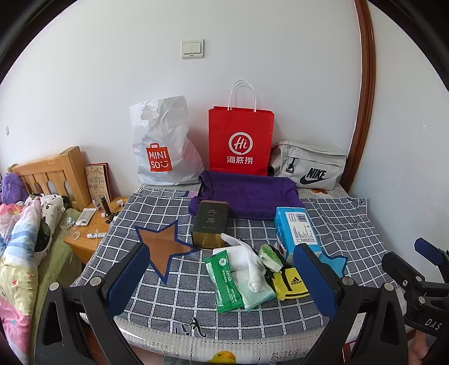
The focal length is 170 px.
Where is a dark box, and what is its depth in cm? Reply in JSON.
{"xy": [211, 222], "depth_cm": 40.4}
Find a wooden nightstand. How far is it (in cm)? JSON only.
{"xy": [83, 246], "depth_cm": 55.4}
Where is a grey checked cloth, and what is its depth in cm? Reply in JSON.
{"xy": [181, 307], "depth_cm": 28.5}
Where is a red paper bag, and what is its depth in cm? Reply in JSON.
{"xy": [240, 133], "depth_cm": 57.5}
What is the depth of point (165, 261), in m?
0.371
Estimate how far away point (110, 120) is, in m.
0.637
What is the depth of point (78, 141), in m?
0.678
